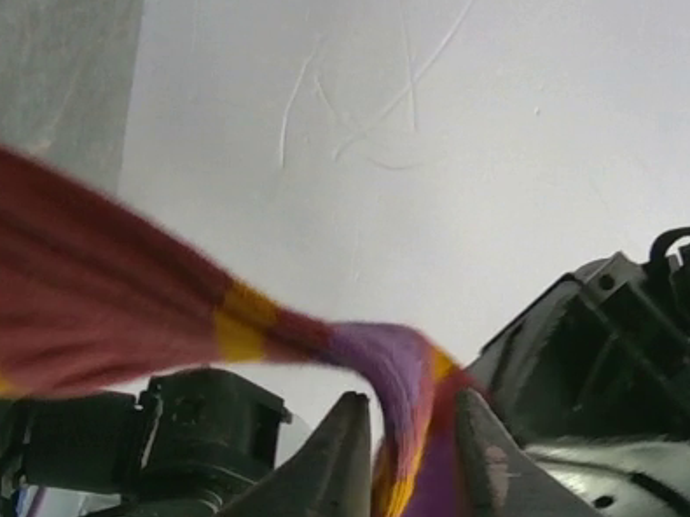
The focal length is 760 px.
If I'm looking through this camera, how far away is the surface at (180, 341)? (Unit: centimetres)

About 17cm.

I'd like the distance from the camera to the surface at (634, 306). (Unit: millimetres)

The depth is 252mm.

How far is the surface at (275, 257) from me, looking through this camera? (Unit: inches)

Approximately 30in.

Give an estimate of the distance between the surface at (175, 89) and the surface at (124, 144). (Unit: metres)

roughly 0.07m

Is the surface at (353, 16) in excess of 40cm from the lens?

yes

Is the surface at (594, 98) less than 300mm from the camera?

no

